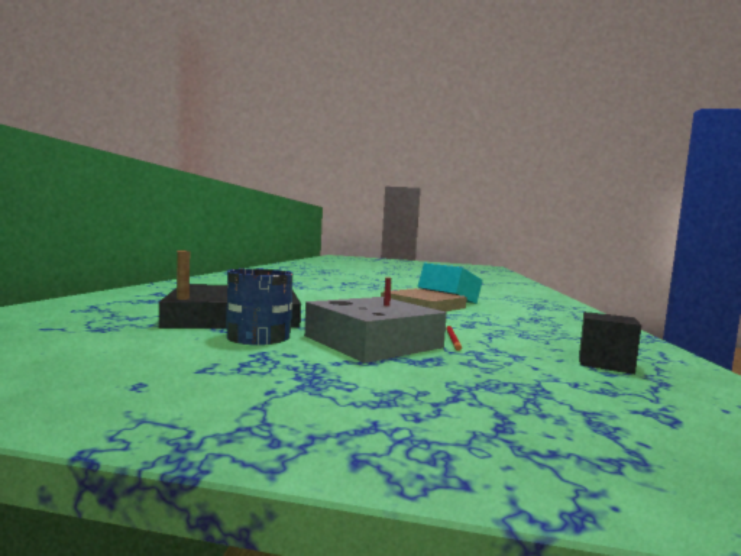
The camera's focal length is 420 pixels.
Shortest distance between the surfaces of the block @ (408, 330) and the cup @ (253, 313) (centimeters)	1.5 cm
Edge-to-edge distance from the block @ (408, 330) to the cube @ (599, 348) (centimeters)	13.3 cm
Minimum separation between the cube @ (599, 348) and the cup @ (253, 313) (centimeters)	29.6 cm
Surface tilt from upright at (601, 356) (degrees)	0°
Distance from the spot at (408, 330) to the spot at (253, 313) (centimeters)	15.4 cm
